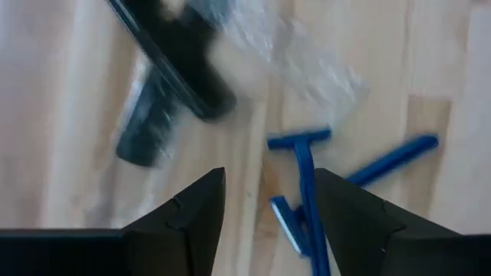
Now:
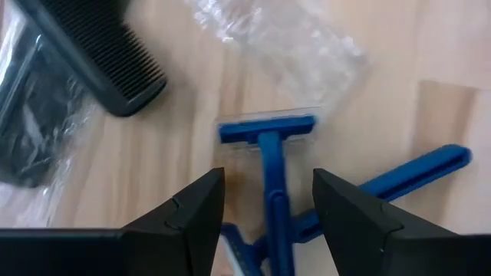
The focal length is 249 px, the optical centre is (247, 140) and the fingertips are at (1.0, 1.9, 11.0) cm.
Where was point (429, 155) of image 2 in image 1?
[408, 143]
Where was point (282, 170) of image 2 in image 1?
[312, 164]
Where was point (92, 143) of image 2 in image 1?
[184, 140]
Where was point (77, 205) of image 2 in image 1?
[174, 181]
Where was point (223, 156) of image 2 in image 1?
[270, 153]
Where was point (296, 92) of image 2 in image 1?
[316, 107]
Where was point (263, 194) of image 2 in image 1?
[299, 180]
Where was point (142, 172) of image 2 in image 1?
[216, 160]
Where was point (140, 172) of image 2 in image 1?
[214, 161]
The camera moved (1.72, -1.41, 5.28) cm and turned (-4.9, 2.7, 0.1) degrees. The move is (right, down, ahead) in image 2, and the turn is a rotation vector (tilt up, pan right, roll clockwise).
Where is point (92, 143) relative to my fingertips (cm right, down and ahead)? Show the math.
Same point in image 1: (184, 140)
Lens distortion: small
Without the rotation = (184, 140) rotated by (4.9, -2.7, -0.1) degrees = (171, 119)
Disparity in x = 171 - 92 = 79 px
Pixels from centre = 171 - 247 = -76 px
Depth = (focal length * move right - pixels from centre * move ahead) / disparity = (249 * 1.72 - (-76) * 5.28) / 79 = (428.28 - (-401.28)) / 79 = 829.56 / 79 = 10.5 cm
Right of the camera = (x - centre x) * depth / focal length = (92 - 247) * 10.5 / 249 = -6.5 cm
Down from the camera = (y - centre y) * depth / focal length = (143 - 140) * 10.5 / 249 = 0.1 cm
From the fingertips = (right, down, depth) - fingertips = (-6.5, 0.1, 10.5) - (1.0, 1.9, 11.0) = (-7.5, -1.8, -0.5) cm
Is that point where the fingertips would close? no
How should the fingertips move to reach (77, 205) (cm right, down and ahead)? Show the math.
Same point in image 1: (174, 181)
Lens distortion: small
Without the rotation = (174, 181) rotated by (4.9, -2.7, -0.1) degrees = (162, 160)
Disparity in x = 162 - 77 = 85 px
Pixels from centre = 162 - 247 = -85 px
Depth = (focal length * move right - pixels from centre * move ahead) / disparity = (249 * 1.72 - (-85) * 5.28) / 85 = (428.28 - (-448.8)) / 85 = 877.08 / 85 = 10.3 cm
Right of the camera = (x - centre x) * depth / focal length = (77 - 247) * 10.3 / 249 = -7.0 cm
Down from the camera = (y - centre y) * depth / focal length = (205 - 140) * 10.3 / 249 = 2.7 cm
From the fingertips = (right, down, depth) - fingertips = (-7.0, 2.7, 10.3) - (1.0, 1.9, 11.0) = (-8.0, 0.8, -0.7) cm
Is that point where the fingertips would close? no
